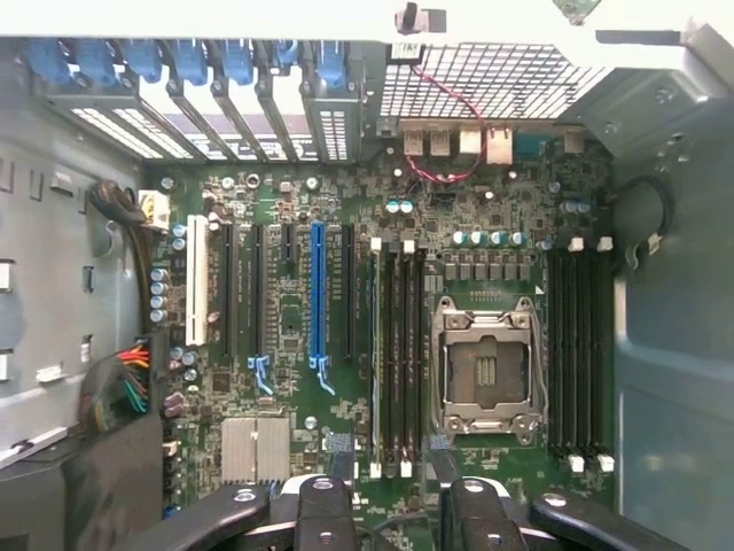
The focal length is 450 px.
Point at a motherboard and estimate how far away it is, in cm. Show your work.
Position in the image: (373, 303)
Opposite edges: (172, 349), (608, 319)
Apparent size = sqrt((608 - 172)^2 + (349 - 319)^2) = 437 px
Actual size: about 30.7 cm
Depth = focal length * actual size / apparent size = 450 * 30.7 / 437 = 31.6 cm
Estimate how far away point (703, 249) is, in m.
0.243
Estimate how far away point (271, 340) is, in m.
0.316
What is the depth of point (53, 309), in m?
0.225
